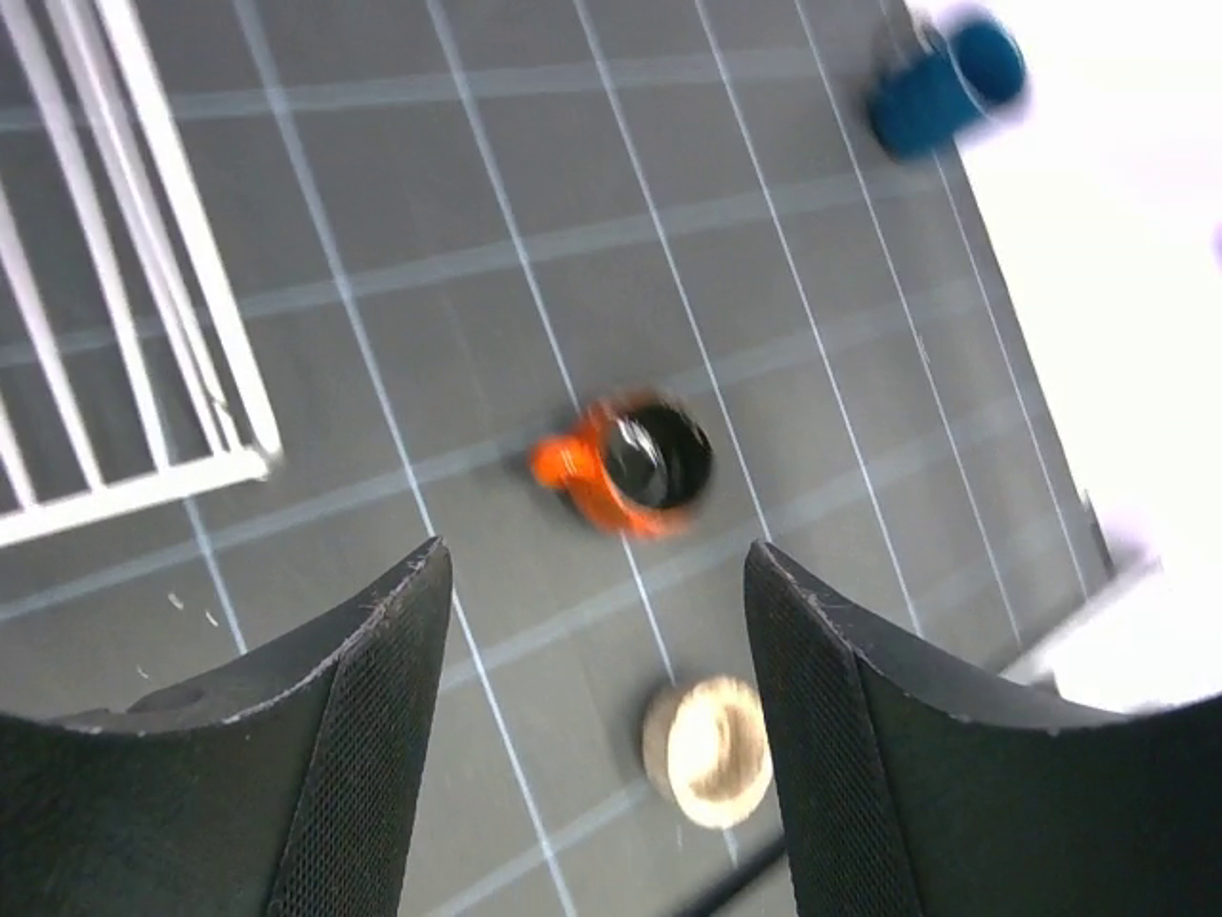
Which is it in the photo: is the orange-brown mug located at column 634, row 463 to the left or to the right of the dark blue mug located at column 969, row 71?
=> left
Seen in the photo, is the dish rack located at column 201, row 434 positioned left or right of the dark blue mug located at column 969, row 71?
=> left
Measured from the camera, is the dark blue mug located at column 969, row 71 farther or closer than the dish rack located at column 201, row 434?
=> farther
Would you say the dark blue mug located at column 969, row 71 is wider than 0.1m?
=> nope
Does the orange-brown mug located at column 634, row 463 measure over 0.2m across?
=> nope
